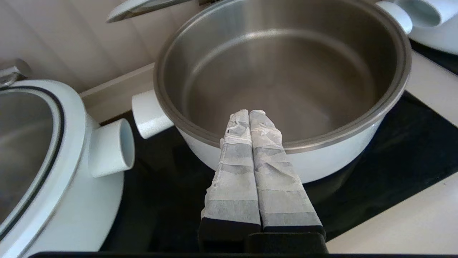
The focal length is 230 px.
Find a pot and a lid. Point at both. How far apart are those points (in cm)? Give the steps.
Pot: pixel (302, 59), depth: about 40.9 cm
Lid: pixel (30, 133), depth: about 41.1 cm
Gap in the image plane: about 49.9 cm
Depth gap = 41.1 - 40.9 = 0.2 cm
Distance = sqrt(gap in the image plane^2 + depth gap^2) = sqrt(49.9^2 + 0.2^2) = 49.9 cm
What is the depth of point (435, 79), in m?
0.362
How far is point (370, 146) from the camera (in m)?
0.324
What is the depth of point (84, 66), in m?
0.456
